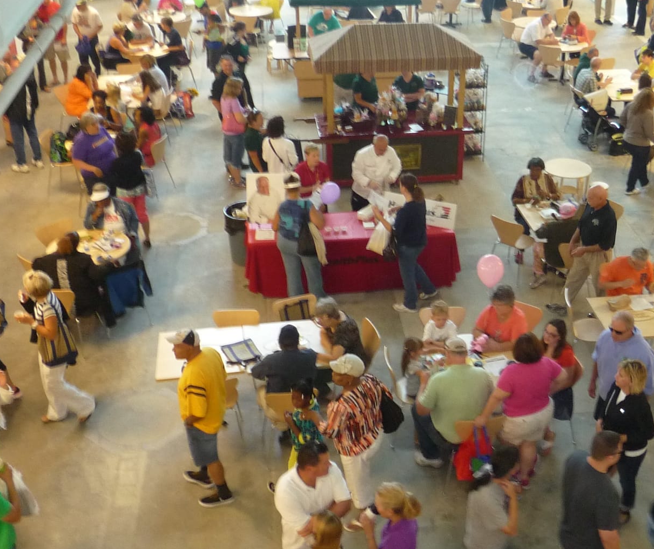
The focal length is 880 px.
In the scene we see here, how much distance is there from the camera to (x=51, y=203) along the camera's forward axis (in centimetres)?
1229

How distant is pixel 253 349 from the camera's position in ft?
25.3

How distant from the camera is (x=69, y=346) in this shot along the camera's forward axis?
25.5ft

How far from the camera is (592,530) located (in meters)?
5.38

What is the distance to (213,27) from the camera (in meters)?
15.3

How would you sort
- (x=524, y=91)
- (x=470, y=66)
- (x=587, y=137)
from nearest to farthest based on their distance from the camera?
(x=470, y=66) < (x=587, y=137) < (x=524, y=91)

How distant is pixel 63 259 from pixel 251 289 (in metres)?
2.09

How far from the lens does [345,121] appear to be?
40.4 feet

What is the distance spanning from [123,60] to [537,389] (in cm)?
1144

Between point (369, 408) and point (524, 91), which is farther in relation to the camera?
point (524, 91)

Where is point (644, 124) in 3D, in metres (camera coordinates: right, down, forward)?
(4.19, -1.98, 11.30)

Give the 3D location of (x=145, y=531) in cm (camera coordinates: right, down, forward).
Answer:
(-139, 197, 707)

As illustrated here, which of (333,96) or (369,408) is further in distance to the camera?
(333,96)

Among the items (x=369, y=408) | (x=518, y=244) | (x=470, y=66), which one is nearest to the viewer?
(x=369, y=408)

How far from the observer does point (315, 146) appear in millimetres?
10794

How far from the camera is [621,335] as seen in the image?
6.52 m

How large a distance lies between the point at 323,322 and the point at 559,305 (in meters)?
3.61

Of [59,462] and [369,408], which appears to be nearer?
[369,408]

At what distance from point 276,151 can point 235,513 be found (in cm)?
459

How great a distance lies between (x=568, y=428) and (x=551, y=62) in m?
9.58

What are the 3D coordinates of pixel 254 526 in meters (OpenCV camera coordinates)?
(-0.55, 1.94, 7.05)

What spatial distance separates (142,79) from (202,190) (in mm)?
1878

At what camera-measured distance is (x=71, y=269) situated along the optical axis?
29.0ft
